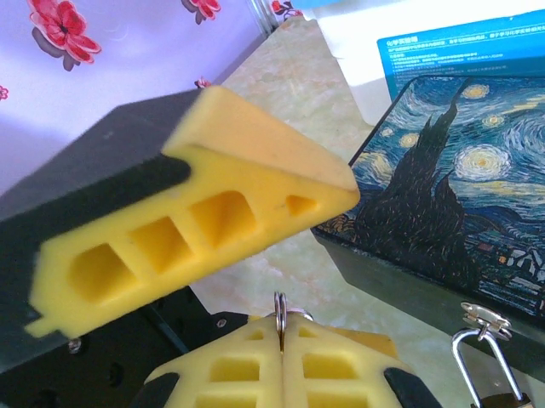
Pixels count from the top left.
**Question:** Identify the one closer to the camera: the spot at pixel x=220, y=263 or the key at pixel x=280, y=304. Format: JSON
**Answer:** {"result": "spot at pixel x=220, y=263"}

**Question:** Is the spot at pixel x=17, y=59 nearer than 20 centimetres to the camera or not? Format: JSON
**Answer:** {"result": false}

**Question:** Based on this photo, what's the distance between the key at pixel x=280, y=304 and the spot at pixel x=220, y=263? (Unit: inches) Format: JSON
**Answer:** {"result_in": 1.5}

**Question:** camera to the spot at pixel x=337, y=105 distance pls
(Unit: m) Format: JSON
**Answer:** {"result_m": 0.460}

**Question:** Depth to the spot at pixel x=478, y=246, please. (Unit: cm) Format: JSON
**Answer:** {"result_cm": 18.1}

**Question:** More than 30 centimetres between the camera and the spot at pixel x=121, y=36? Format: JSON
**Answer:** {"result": true}

